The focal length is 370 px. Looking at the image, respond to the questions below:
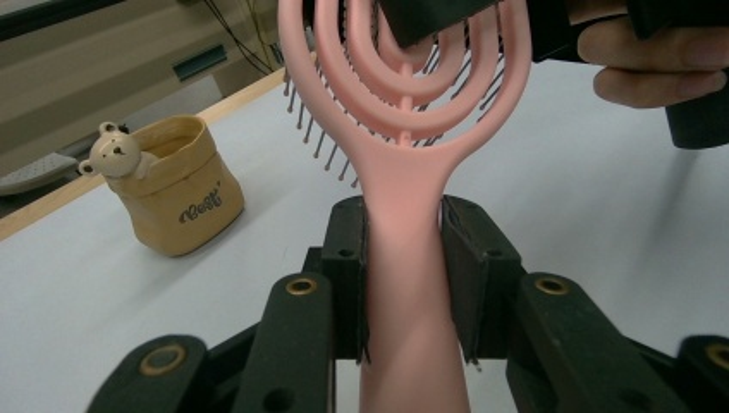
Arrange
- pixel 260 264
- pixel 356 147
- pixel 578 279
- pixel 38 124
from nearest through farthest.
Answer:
1. pixel 356 147
2. pixel 578 279
3. pixel 260 264
4. pixel 38 124

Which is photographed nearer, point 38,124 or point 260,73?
point 38,124

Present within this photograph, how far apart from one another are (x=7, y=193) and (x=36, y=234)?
68.00 inches

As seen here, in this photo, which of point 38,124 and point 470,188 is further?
point 38,124

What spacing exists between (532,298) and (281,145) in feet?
1.142

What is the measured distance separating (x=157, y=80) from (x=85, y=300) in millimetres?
1317

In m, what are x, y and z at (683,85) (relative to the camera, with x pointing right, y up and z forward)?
(0.132, 0.050, 0.154)

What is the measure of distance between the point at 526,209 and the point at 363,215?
20.7cm

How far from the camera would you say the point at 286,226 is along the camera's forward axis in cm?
29.1

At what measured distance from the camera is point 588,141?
299 millimetres

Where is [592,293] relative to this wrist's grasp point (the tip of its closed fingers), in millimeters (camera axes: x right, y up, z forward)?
(116, -40, 91)

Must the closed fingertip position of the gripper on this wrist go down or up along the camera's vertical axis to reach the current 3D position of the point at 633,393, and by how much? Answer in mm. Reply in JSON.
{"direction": "down", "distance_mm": 16}

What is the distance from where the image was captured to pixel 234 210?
30.0 centimetres

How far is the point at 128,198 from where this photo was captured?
0.251 m

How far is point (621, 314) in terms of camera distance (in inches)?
7.58

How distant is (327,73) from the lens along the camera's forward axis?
86 millimetres

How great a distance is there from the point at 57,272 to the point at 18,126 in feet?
3.946

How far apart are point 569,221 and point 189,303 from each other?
0.259 m

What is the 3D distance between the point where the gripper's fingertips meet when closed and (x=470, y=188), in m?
0.188

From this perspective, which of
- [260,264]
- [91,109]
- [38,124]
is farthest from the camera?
[91,109]

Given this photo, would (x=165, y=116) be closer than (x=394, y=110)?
No

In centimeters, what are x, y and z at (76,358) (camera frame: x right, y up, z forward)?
(-18.3, -9.6, 23.4)

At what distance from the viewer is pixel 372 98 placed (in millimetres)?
85

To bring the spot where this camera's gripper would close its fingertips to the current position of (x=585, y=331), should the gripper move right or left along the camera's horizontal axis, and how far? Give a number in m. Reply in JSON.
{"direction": "right", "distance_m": 0.025}

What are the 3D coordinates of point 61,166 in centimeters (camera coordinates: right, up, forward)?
(-130.3, 17.4, 158.4)

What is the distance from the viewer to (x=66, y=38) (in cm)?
113.5

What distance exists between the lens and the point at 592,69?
383 mm
